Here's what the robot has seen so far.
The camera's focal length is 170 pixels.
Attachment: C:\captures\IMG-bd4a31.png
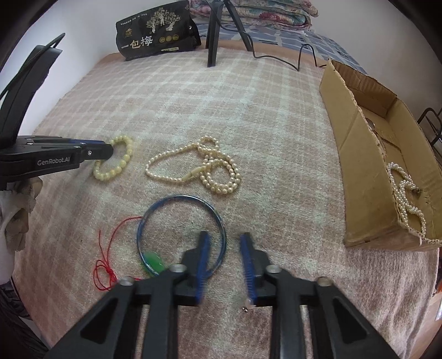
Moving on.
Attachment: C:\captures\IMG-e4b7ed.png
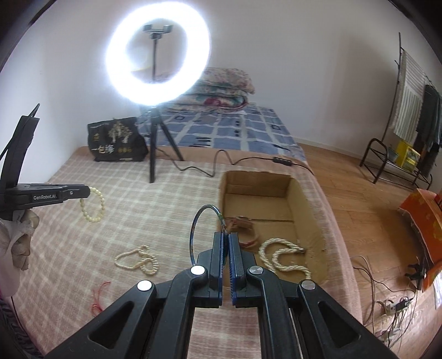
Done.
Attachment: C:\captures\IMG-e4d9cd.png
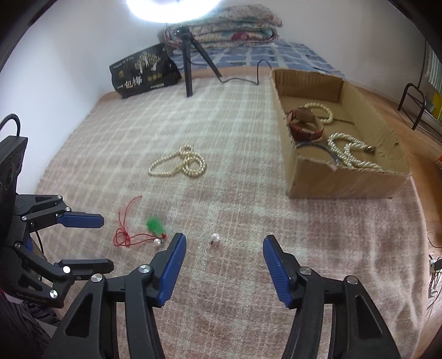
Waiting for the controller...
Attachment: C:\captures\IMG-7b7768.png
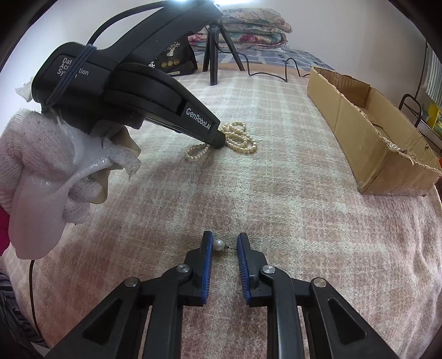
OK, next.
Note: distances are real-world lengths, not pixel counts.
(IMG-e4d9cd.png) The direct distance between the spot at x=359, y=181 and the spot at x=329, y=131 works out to 13.7 cm.
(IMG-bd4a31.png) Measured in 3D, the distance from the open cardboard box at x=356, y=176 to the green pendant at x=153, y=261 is 17.7 cm.
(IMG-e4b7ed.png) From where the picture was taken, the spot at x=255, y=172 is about 37.9 cm away.
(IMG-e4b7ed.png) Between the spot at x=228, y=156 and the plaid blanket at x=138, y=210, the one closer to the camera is the plaid blanket at x=138, y=210.
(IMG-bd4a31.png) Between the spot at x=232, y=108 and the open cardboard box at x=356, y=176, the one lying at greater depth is the spot at x=232, y=108.
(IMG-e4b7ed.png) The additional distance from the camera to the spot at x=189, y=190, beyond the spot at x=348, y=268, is 16.0 cm.
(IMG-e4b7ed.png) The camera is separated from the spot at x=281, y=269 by 24.9 cm.
